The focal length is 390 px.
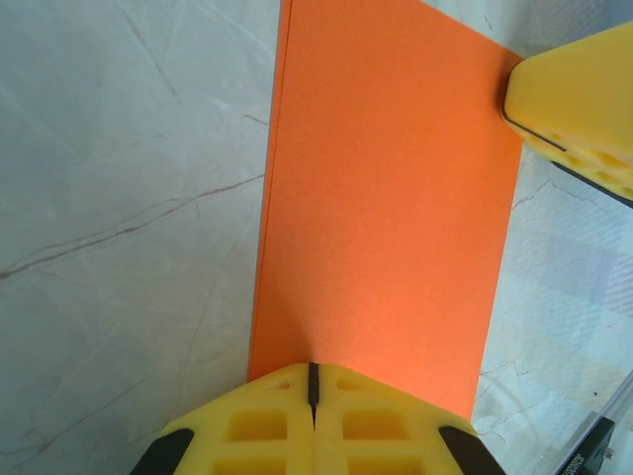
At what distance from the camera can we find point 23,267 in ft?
0.17

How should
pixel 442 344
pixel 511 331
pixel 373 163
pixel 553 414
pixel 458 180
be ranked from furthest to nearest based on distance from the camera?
pixel 553 414 → pixel 511 331 → pixel 442 344 → pixel 458 180 → pixel 373 163

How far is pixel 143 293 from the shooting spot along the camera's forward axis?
6.4cm

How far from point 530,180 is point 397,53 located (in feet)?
0.28

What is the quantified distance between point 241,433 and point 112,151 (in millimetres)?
53

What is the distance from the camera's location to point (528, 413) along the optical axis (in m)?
0.22

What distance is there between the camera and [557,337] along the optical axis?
21.6 centimetres

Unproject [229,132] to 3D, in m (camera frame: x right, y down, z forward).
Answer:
(-0.014, -0.018, 0.065)

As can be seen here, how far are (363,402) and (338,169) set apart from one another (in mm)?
46

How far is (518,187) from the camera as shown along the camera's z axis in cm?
13.6

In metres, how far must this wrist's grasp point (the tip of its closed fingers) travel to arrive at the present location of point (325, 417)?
0.03

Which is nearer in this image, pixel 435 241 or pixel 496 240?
pixel 435 241

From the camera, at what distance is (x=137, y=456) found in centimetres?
7.1

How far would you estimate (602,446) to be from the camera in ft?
1.24

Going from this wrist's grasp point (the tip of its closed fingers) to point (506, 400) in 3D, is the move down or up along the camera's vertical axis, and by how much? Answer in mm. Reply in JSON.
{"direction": "down", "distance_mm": 45}

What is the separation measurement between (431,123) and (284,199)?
47mm

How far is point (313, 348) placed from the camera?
9.2 centimetres

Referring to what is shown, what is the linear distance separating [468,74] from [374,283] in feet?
0.20

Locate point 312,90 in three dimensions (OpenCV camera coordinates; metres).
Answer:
(0.000, -0.028, 0.073)

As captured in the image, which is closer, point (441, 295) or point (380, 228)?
point (380, 228)

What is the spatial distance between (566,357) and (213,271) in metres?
0.25

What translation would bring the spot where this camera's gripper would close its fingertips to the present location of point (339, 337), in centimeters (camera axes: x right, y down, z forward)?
(0.6, -1.0, 0.5)

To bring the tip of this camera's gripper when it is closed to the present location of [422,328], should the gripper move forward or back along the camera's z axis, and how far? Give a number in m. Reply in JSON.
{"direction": "forward", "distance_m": 0.029}

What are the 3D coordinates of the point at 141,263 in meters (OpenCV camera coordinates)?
(-0.027, 0.004, 0.062)

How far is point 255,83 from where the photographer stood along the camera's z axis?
0.07 meters

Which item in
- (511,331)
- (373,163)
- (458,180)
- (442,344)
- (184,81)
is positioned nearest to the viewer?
(184,81)

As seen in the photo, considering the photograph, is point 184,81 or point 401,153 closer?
point 184,81
